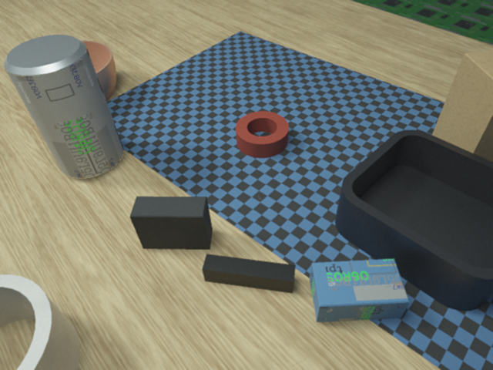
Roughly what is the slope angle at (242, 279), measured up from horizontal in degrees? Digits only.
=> 90
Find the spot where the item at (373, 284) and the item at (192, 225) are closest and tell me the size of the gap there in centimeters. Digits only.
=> 8.4
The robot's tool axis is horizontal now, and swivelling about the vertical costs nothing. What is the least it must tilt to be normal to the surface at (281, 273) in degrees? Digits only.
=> 90
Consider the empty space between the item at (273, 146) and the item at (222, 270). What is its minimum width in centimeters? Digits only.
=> 13.2
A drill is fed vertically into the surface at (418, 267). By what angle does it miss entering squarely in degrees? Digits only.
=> 90
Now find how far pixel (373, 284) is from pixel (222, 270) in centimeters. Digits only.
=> 10.8
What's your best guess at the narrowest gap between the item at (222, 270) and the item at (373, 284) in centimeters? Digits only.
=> 1.1
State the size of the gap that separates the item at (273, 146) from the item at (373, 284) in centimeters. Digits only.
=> 14.4
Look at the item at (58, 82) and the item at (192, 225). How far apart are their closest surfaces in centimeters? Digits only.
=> 8.9
